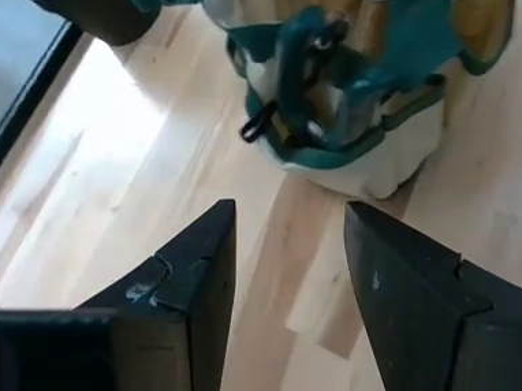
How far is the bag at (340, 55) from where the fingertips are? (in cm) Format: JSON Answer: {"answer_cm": 8.3}
